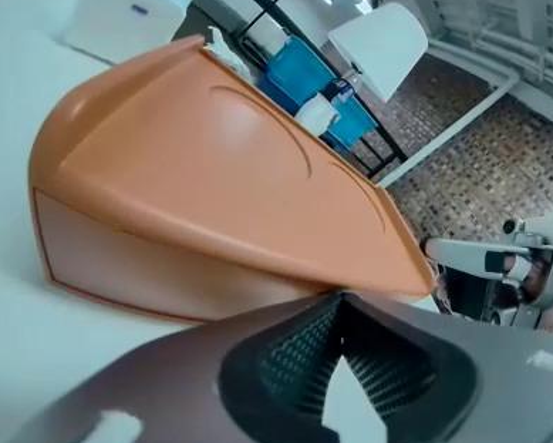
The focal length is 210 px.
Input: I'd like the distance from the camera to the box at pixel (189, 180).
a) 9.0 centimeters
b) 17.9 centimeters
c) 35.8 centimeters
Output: a
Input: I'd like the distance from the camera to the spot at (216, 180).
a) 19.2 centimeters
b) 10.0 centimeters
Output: b
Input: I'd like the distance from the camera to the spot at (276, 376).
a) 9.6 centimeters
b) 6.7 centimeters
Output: b
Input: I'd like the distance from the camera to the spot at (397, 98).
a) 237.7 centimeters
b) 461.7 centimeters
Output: a
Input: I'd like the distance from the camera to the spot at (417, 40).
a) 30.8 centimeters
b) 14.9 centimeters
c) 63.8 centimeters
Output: a
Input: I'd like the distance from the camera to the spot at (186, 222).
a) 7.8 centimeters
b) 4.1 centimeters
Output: a
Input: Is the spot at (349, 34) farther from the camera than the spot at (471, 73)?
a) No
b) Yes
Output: a
